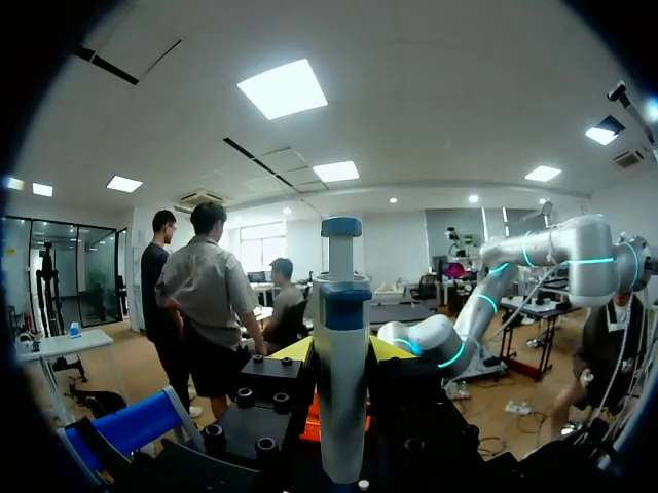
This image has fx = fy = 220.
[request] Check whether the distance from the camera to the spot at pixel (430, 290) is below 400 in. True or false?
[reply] True
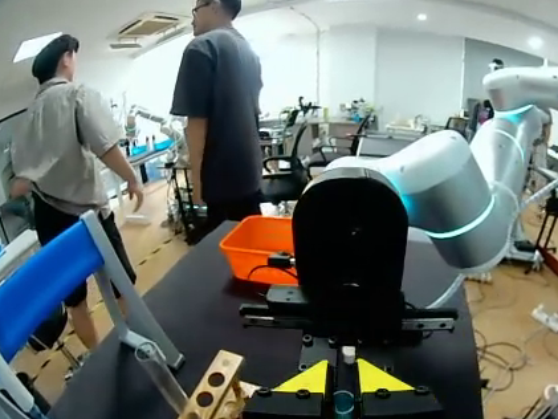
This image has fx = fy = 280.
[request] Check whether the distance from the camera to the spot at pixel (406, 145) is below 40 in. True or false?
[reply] False
